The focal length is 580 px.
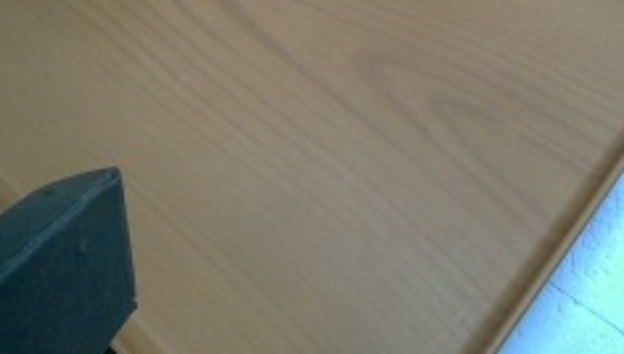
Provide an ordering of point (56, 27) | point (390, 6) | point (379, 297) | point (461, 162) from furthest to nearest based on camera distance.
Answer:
point (56, 27) > point (390, 6) > point (461, 162) > point (379, 297)

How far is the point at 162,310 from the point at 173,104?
3.50 inches

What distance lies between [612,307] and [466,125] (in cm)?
8.2

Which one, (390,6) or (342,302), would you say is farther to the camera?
(390,6)

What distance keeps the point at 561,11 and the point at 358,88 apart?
96 millimetres

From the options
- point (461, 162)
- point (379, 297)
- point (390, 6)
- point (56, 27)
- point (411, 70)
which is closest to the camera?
point (379, 297)

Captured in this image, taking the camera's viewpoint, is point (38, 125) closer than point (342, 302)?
No

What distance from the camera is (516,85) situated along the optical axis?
22.3 centimetres

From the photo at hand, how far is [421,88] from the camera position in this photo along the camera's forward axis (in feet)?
0.75

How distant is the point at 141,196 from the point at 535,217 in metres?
0.14

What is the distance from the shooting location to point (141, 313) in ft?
0.66

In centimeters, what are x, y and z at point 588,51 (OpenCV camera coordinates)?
(11.4, -5.2, 22.6)

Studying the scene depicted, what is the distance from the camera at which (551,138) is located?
0.21 m

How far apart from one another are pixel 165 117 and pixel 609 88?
0.590 ft

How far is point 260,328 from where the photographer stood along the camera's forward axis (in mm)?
191

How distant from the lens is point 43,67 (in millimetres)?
270

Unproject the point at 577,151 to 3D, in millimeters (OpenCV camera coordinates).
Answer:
(98, -9, 204)

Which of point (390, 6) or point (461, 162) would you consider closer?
point (461, 162)

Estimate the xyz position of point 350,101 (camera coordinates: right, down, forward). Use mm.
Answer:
(16, -31, 232)

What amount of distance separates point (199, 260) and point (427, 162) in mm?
89

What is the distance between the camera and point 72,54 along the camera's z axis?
27.2cm

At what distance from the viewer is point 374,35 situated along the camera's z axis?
248mm

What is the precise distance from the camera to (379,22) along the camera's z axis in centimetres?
25.2
